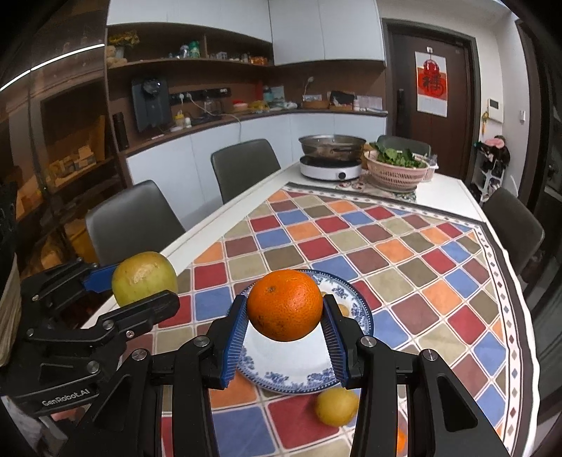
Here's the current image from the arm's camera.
Is the orange at pixel (285,305) narrow enough to fit between the fingers when they open to 0.019 m?

No.

Would getting the yellow fruit at pixel (336,406) to the pear involve moving it closer to the camera or farther from the camera?

Closer.

Which horizontal direction in the frame leads the yellow fruit at pixel (336,406) to the pear?

Left.

Relative to the pear, is the orange at pixel (285,305) on the left or the right in the image?

Right.

Which is true of the yellow fruit at pixel (336,406) compared with the orange at pixel (285,305): it is farther from the camera, or it is closer to the camera?

Farther.

Considering only the image's vertical axis, to reach the pear, which way does the yellow fruit at pixel (336,406) need to move?

Up.

Picture-wise, is the yellow fruit at pixel (336,406) up or down from the orange at pixel (285,305)?

Down.

